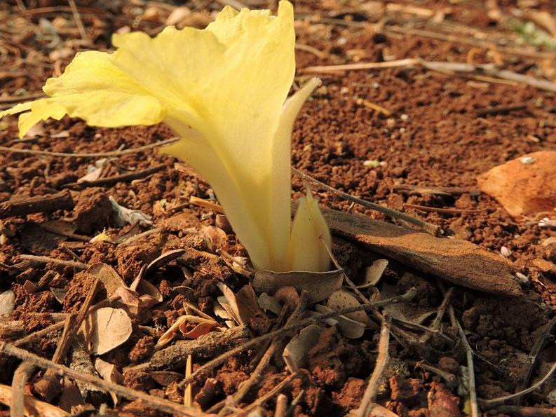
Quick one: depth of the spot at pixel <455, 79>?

25.6 cm

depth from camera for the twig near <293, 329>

14.9 cm

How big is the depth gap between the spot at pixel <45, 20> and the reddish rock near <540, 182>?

11.5 cm

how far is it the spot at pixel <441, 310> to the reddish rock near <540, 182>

4.5 cm

